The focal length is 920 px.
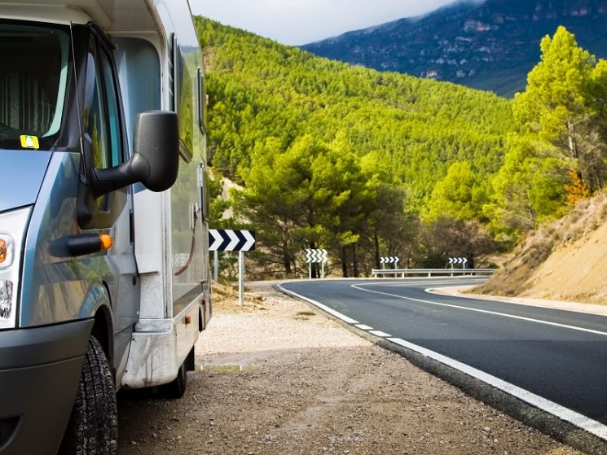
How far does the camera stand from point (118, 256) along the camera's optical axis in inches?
189

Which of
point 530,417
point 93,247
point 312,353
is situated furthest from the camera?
point 312,353

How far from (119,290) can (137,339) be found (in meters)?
0.60

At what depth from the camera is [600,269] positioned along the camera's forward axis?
1069 inches

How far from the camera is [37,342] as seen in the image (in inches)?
134

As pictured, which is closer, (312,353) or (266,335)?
(312,353)

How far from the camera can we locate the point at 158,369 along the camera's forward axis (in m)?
5.20

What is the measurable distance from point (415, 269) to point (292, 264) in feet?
30.4

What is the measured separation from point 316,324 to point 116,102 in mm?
11272

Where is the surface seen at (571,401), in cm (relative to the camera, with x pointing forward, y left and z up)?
(699, -203, -132)

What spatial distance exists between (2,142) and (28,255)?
0.75 meters

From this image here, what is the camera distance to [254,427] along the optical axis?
6358 millimetres

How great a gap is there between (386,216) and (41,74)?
70.7 m

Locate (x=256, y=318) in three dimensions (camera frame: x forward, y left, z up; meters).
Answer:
(17.75, 0.89, -1.73)

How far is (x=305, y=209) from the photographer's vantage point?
6660 centimetres

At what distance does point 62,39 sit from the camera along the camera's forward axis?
438 centimetres

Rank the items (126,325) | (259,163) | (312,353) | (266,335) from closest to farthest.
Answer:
(126,325) → (312,353) → (266,335) → (259,163)

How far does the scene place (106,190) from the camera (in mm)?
4199

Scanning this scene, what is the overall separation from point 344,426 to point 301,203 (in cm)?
5906

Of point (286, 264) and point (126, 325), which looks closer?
point (126, 325)

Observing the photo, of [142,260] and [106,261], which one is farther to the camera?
[142,260]

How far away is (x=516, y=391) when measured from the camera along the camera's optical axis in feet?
24.6

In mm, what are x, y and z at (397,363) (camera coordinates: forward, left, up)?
(9605, -973, -1405)
